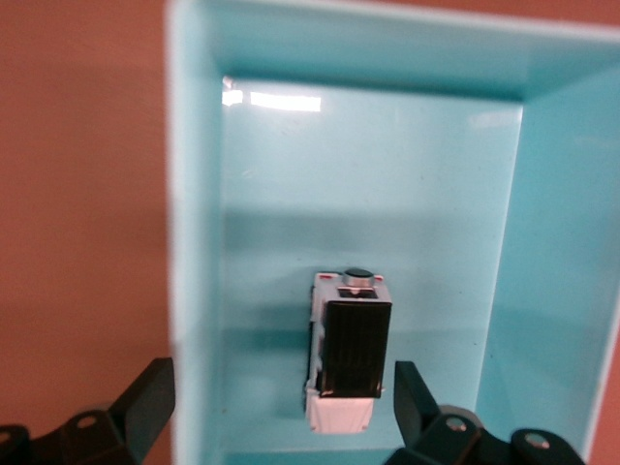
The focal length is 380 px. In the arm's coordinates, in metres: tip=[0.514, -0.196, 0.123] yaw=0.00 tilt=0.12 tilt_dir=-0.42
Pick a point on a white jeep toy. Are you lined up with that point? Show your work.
White jeep toy: at (348, 363)
Spot straight below the gripper: (279, 285)
Error right in the image: about 0.043 m
Error up in the image: about -0.039 m
Image right, in the arm's axes = (cos(yaw), sin(yaw)) = (cos(0.00), sin(0.00)) = (1.000, 0.000)
Image up, in the arm's axes = (-sin(yaw), cos(yaw)) = (0.000, 1.000)
Move = error right * image right + error up * image up = 0.043 * (1.000, 0.000) + (-0.039) * (0.000, 1.000) = (0.043, -0.039) m
Goal = tip + move = (0.514, -0.196) + (0.043, -0.039) = (0.557, -0.235) m
Length of the move = sqrt(0.043^2 + (-0.039)^2) = 0.058 m
Lined up (within 0.02 m)? 0.058 >= 0.02, so no
